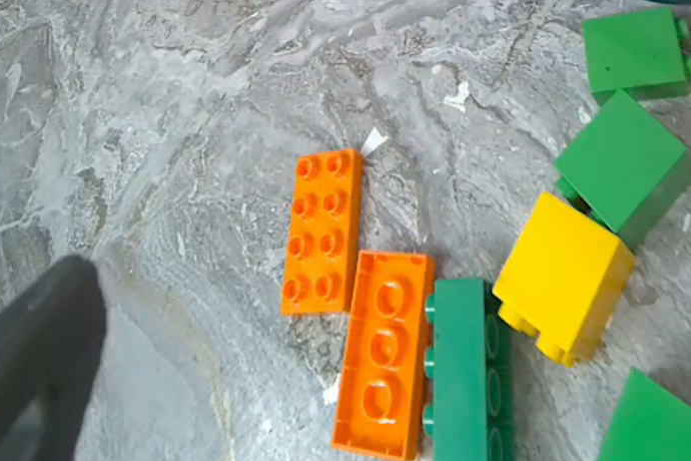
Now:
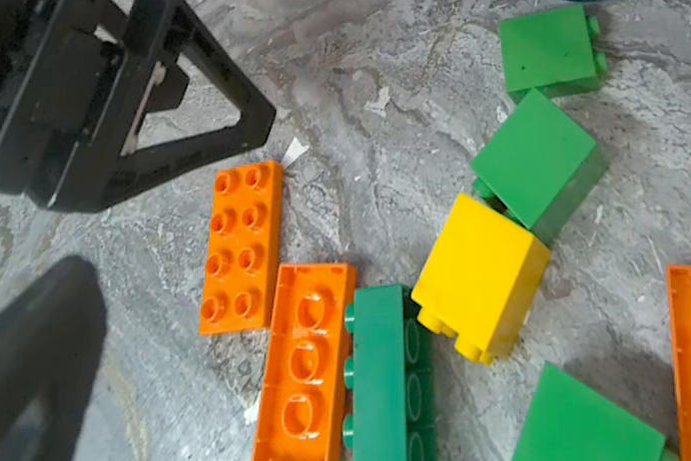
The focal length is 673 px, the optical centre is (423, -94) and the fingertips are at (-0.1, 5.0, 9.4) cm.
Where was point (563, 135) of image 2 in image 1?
[650, 139]
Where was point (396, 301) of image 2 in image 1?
[476, 295]
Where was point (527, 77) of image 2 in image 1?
[612, 78]
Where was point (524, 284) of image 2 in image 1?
[608, 287]
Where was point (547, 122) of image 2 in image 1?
[633, 125]
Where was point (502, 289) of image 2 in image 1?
[586, 291]
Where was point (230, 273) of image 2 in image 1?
[311, 255]
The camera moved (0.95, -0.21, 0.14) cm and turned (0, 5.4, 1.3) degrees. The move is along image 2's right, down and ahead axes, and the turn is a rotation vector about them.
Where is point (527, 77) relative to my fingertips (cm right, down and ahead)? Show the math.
Same point in image 1: (612, 78)
Lens distortion: small
Without the rotation = (612, 78) rotated by (0, -5.4, -1.3) degrees = (549, 71)
Parallax in x = 549 - 527 = 22 px
Pixels from centre = 549 - 423 = 126 px
Depth = (focal length * move right - pixels from centre * move ahead) / parallax = (673 * 0.95 - 126 * 0.14) / 22 = (639.35 - 17.64) / 22 = 621.71 / 22 = 28.3 cm
Right of the camera ≈ 4.4 cm
Down from the camera ≈ 6.7 cm
Offset = (right, down, depth) - fingertips = (4.4, 6.7, 28.3) - (-0.1, 5.0, 9.4) = (4.5, 1.7, 18.9) cm
Between the fingers? no
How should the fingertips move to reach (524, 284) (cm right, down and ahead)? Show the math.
Same point in image 1: (608, 287)
Lens distortion: small
Without the rotation = (608, 287) rotated by (0, -5.4, -1.3) degrees = (550, 275)
Parallax in x = 550 - 524 = 26 px
Pixels from centre = 550 - 423 = 127 px
Depth = (focal length * move right - pixels from centre * move ahead) / parallax = (673 * 0.95 - 127 * 0.14) / 26 = (639.35 - 17.78) / 26 = 621.57 / 26 = 23.9 cm
Right of the camera ≈ 3.6 cm
Down from the camera ≈ 12.6 cm
Offset = (right, down, depth) - fingertips = (3.6, 12.6, 23.9) - (-0.1, 5.0, 9.4) = (3.7, 7.6, 14.5) cm
Between the fingers? no
